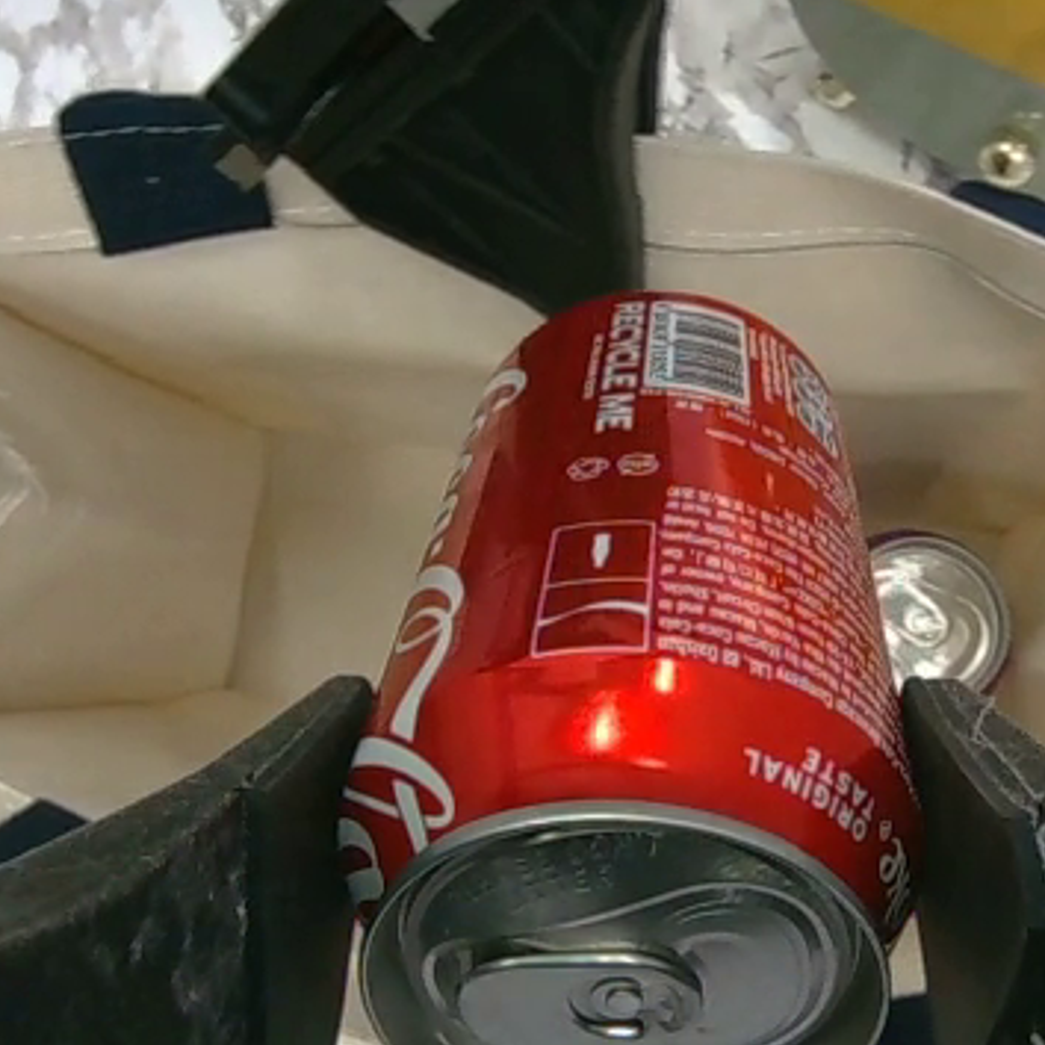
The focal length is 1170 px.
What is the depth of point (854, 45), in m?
0.438
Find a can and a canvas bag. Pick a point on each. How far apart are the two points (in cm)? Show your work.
Can: at (627, 842), depth ≈ 10.9 cm
Canvas bag: at (169, 518), depth ≈ 36.2 cm
Difference in the image plane ≈ 16.3 cm
Depth difference = 36.2 - 10.9 = 25.3 cm
Distance = √(difference in the image plane² + depth difference²) = √(16.3² + 25.3²) = 30.1 cm
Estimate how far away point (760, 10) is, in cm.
51.4
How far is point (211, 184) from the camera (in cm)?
23.7
